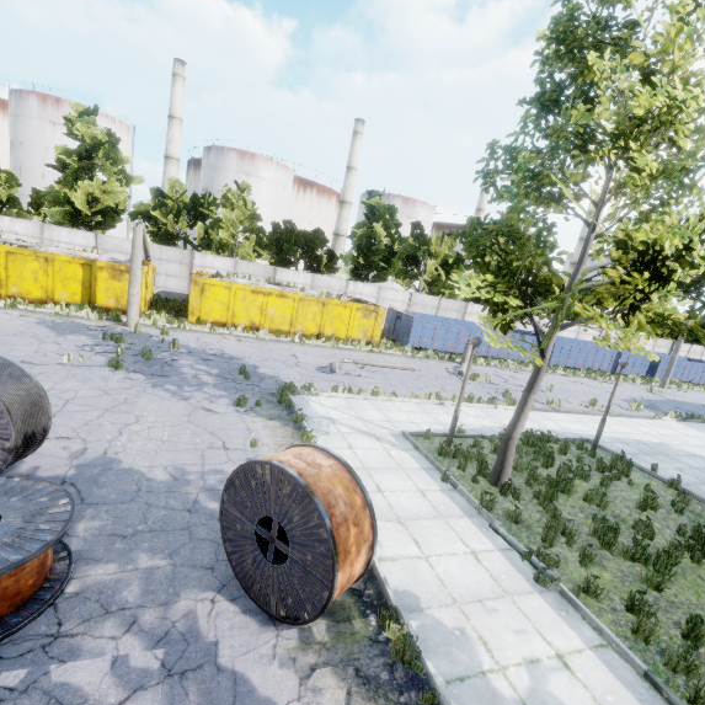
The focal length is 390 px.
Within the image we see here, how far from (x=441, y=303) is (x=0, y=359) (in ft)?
105

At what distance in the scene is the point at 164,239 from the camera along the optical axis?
30.8m

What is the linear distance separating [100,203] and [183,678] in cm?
2916

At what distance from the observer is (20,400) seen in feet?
20.8

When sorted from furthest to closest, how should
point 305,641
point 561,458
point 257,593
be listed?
point 561,458 → point 257,593 → point 305,641

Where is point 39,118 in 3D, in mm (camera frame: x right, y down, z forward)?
(-36048, -26891, 46334)

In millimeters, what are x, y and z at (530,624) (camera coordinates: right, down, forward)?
(2657, 4058, 5745)

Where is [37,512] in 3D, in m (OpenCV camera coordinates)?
(-3.97, 2.02, 4.92)

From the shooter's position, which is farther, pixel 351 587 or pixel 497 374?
pixel 497 374

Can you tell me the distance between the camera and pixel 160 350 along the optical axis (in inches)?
624

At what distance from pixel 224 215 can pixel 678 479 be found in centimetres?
2946

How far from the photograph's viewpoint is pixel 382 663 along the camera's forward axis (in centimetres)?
472

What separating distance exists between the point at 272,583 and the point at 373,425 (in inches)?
299

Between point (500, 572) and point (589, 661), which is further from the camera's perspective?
point (500, 572)

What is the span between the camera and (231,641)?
183 inches

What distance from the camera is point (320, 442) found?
10.4m

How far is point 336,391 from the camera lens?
47.6 ft

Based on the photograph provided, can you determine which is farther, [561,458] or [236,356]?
[236,356]

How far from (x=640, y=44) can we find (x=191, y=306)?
2047 centimetres

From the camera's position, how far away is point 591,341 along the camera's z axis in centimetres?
3853

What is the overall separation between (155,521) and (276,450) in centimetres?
342

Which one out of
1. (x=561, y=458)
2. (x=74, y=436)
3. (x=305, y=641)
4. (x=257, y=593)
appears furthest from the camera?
(x=561, y=458)

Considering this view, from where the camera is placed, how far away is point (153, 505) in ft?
22.2
